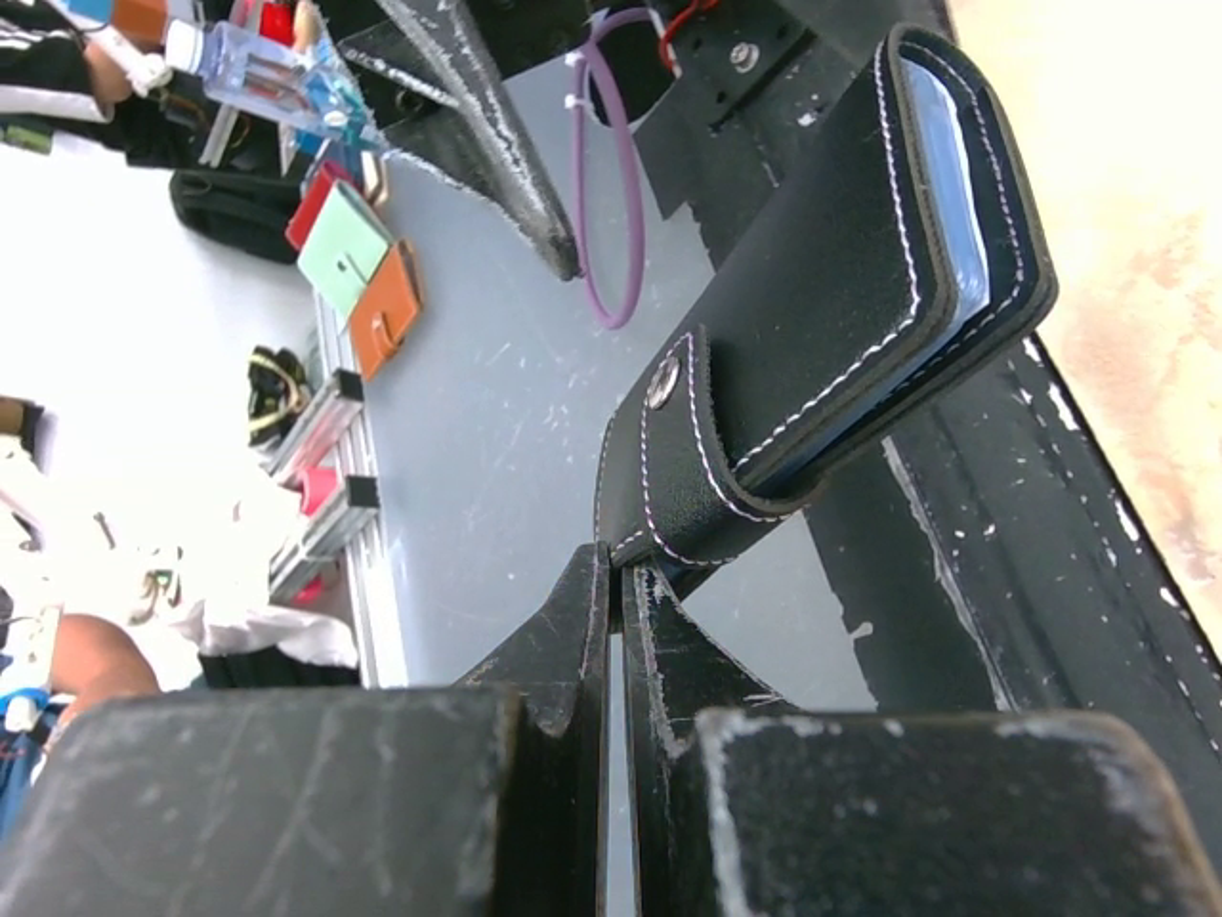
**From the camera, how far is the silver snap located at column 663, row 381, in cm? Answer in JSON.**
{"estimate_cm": 13}

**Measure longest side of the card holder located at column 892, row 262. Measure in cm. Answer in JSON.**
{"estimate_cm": 8}

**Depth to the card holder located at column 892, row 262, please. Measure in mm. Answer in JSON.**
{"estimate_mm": 85}

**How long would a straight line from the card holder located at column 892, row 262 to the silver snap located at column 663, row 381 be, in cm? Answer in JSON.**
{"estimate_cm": 5}

